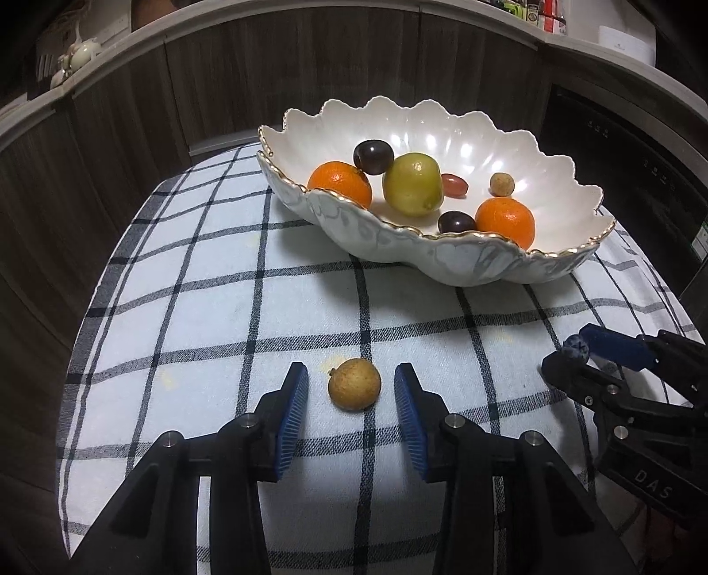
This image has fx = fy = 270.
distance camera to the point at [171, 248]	183 mm.
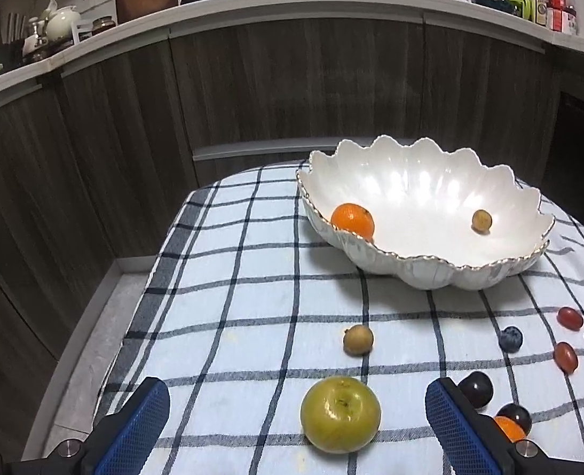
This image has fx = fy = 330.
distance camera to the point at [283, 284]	305 mm.
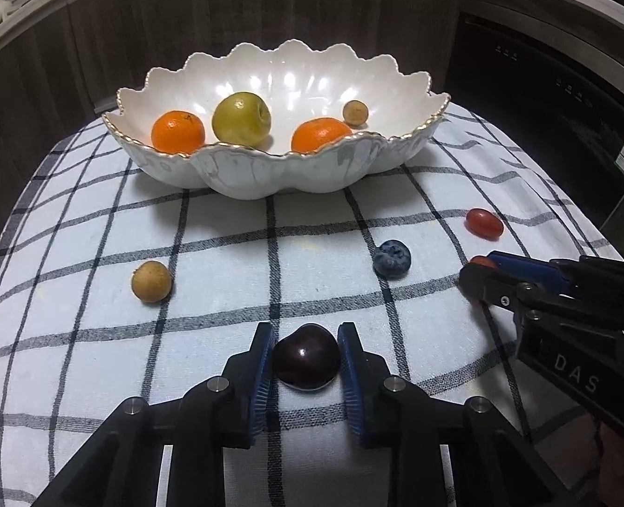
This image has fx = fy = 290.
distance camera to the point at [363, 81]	274 mm.
